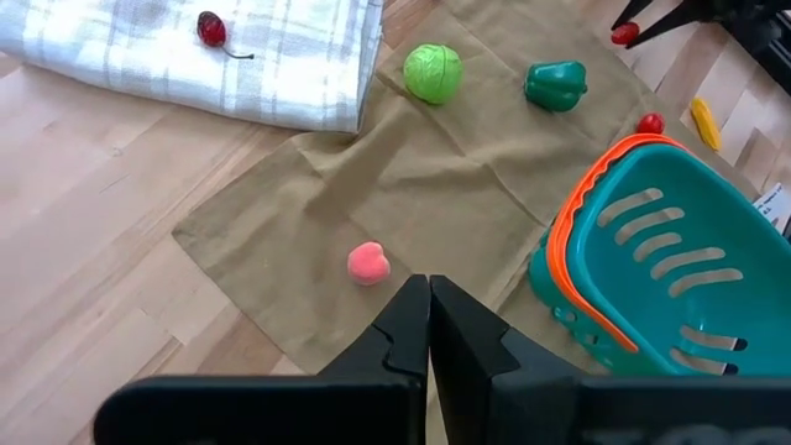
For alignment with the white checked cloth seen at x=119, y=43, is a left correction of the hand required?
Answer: yep
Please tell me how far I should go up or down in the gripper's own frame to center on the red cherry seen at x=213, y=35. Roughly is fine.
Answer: Roughly 88 millimeters up.
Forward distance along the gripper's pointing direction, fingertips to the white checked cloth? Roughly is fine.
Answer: Roughly 211 millimeters.
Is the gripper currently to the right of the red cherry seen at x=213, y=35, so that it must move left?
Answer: yep
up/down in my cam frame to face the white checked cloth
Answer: It's up.
